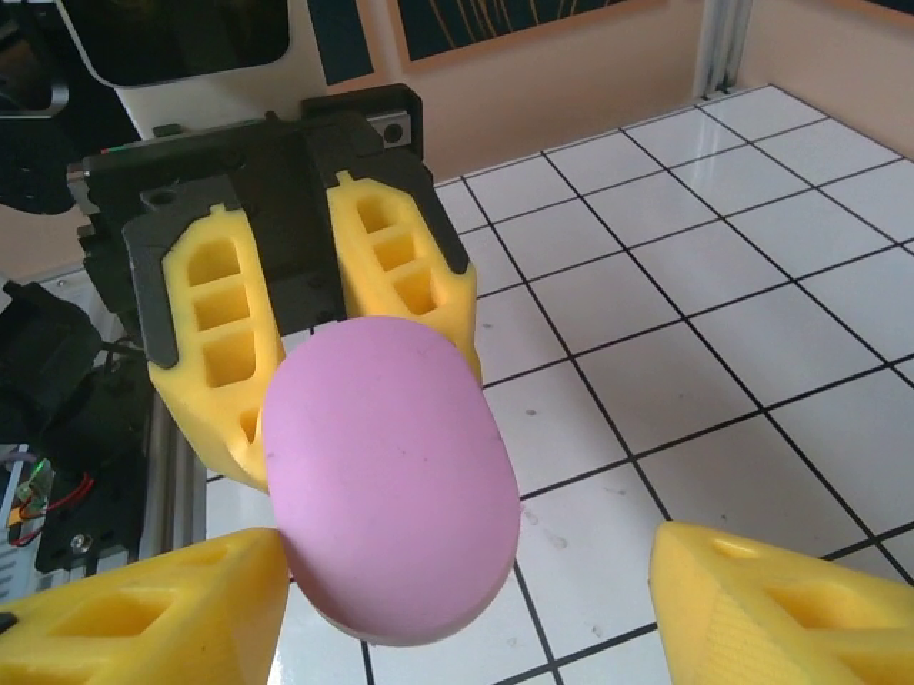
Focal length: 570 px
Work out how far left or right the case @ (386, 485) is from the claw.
1.3 cm to the left.
